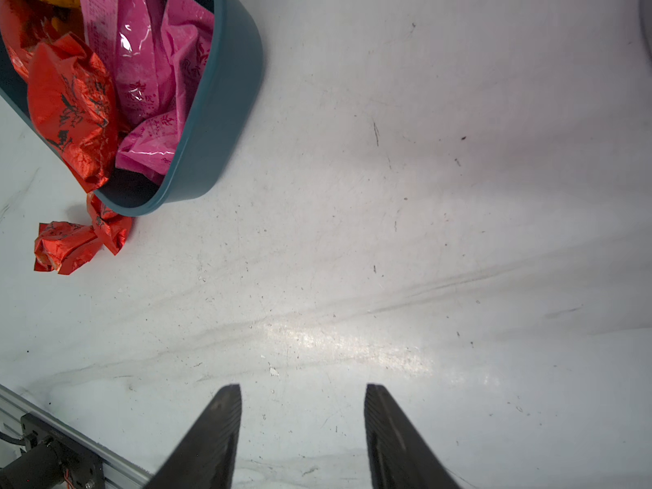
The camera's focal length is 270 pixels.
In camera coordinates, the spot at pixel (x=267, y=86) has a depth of 19.9 centimetres.
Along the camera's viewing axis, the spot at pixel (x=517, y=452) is 18.5 centimetres out.
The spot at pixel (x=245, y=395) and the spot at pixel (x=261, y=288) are 10.4 centimetres apart.
